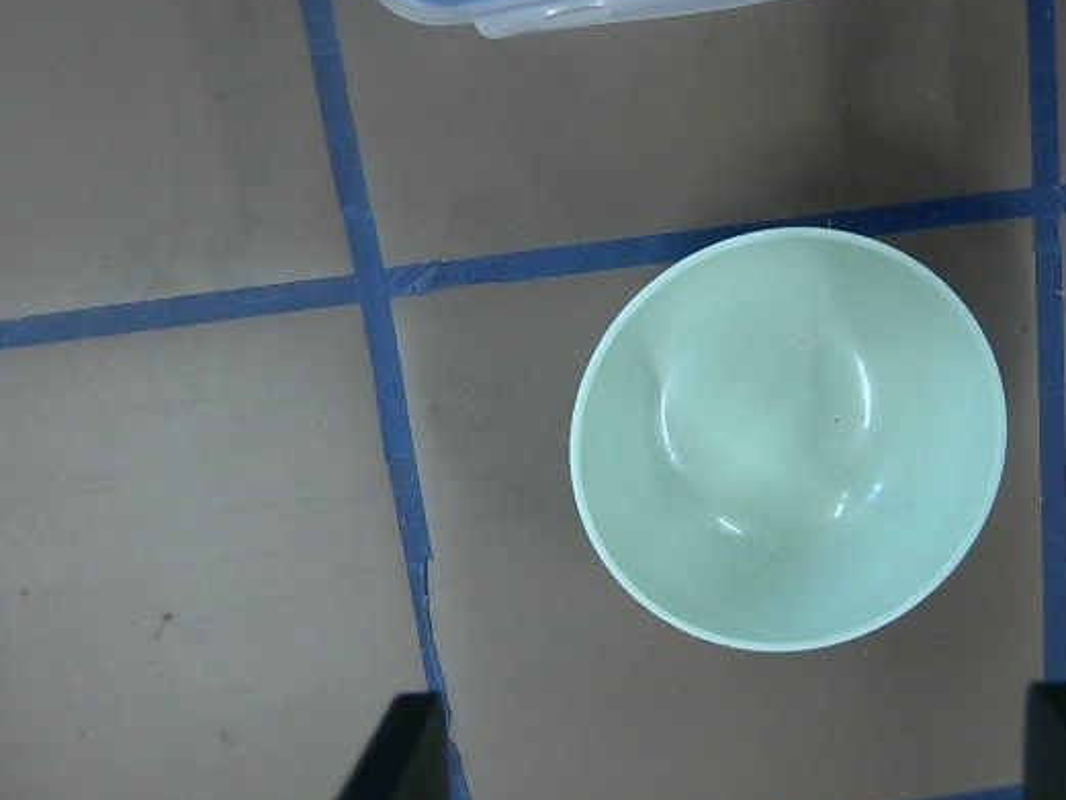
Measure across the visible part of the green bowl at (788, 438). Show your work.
Real span ≈ 13.3 cm
Edge pixels: (571, 439), (1003, 439)
Span in pixels = 1003 − 571 = 432 px
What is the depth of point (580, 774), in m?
0.37
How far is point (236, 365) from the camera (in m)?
0.33
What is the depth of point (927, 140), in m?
0.33
